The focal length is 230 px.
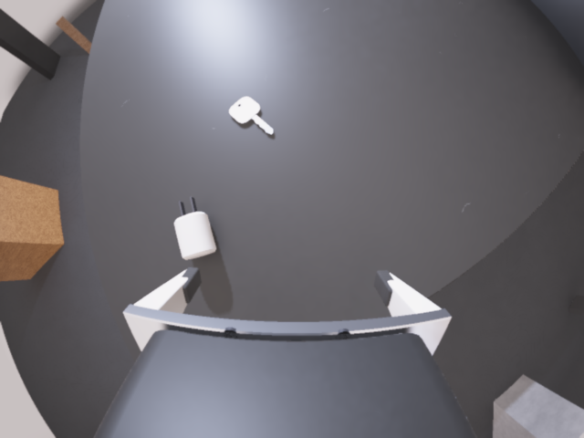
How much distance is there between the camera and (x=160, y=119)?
0.229 m

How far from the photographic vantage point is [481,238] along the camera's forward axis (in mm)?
189

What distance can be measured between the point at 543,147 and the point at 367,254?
0.345 m

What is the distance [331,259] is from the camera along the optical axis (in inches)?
7.88

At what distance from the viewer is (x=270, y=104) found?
0.719 ft

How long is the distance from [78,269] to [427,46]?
5.834 ft

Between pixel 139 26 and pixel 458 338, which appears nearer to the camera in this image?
pixel 139 26

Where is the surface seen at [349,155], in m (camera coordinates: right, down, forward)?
(0.054, -0.060, 0.208)

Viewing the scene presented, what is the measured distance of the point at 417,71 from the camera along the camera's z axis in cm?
21.2

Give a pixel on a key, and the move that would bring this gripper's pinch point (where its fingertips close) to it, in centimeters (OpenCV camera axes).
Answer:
(248, 113), offset (-4.2, -13.7, 10.4)

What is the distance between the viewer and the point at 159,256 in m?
0.212

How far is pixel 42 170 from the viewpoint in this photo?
1.112 metres

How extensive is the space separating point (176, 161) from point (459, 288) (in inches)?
44.88

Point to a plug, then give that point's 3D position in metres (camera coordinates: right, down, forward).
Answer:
(193, 233), at (-0.083, 0.012, 0.184)

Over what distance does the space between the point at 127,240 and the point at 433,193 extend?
0.332 meters

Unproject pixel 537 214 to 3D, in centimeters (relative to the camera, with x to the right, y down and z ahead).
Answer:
(144.4, -2.4, 81.4)

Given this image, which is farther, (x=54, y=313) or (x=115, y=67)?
(x=54, y=313)

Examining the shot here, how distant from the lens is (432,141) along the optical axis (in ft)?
0.666
